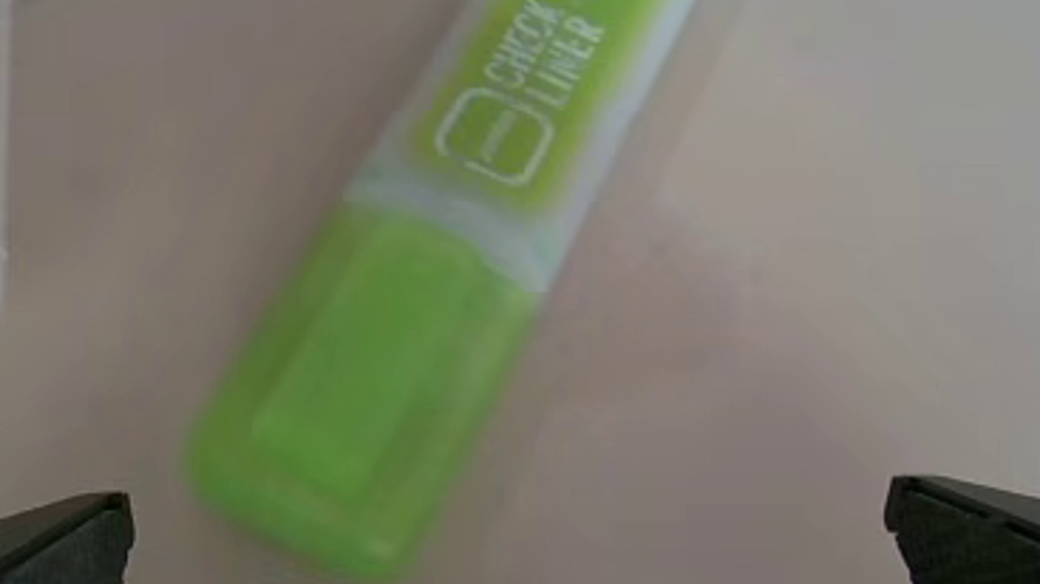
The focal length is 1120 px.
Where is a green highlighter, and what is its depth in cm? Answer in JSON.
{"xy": [335, 435], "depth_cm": 11.1}
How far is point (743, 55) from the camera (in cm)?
16.0
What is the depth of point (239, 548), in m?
0.121
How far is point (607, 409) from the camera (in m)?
0.134
